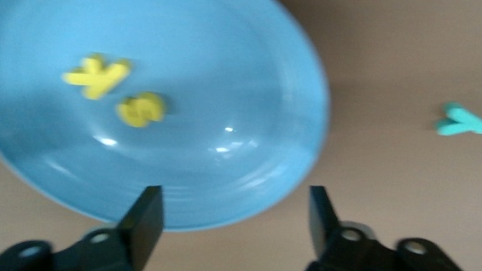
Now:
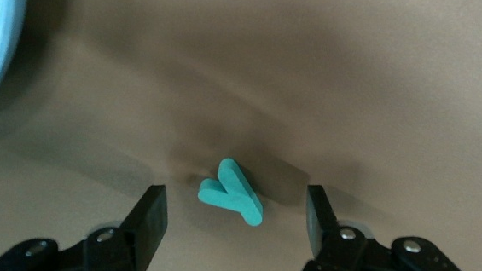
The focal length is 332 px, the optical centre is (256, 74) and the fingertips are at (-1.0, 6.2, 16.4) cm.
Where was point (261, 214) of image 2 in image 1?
out of view
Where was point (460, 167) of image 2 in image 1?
out of view
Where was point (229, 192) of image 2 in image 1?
[461, 121]
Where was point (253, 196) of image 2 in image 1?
[479, 116]
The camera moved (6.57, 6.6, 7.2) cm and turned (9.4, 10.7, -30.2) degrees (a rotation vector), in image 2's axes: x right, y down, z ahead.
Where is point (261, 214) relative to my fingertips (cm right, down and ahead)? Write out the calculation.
In image 1: out of view, so can't triangulate
Estimated depth ≈ 15.6 cm
Right of the camera = (x - centre x) * depth / focal length = (261 - 256) * 15.6 / 332 = 0.2 cm
Down from the camera = (y - centre y) * depth / focal length = (214 - 74) * 15.6 / 332 = 6.6 cm
From the fingertips = (right, down, depth) - fingertips = (0.2, 6.6, 15.6) - (-1.0, 6.2, 16.4) = (1.2, 0.4, -0.8) cm
Between the fingers? yes
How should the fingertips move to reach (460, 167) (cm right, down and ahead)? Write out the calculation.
In image 1: out of view, so can't triangulate
Estimated depth ≈ 14.7 cm
Right of the camera = (x - centre x) * depth / focal length = (460 - 256) * 14.7 / 332 = 9.0 cm
Down from the camera = (y - centre y) * depth / focal length = (167 - 74) * 14.7 / 332 = 4.1 cm
From the fingertips = (right, down, depth) - fingertips = (9.0, 4.1, 14.7) - (-1.0, 6.2, 16.4) = (10.0, -2.1, -1.7) cm
Between the fingers? no
